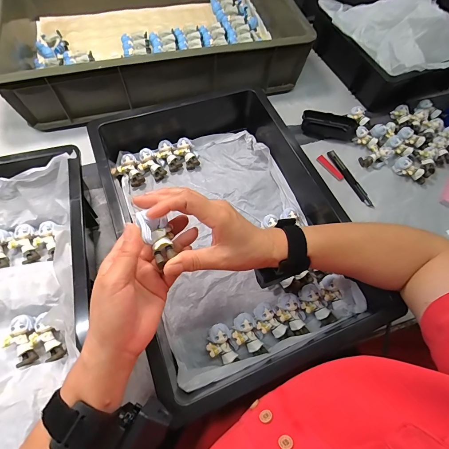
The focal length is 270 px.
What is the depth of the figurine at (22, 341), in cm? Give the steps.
Endpoints: (16, 316), (22, 367)
Actual span ≈ 6.8 cm
Span in pixels = √((22 - 16)² + (367 - 316)²) = 51 px
Depth = focal length · actual span / span in pixels = 270 · 6.8 / 51 = 36.0 cm
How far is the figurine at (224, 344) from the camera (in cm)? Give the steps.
Endpoints: (214, 325), (226, 364)
Actual span ≈ 5.7 cm
Span in pixels = √((226 - 214)² + (364 - 325)²) = 41 px
Depth = focal length · actual span / span in pixels = 270 · 5.7 / 41 = 37.5 cm
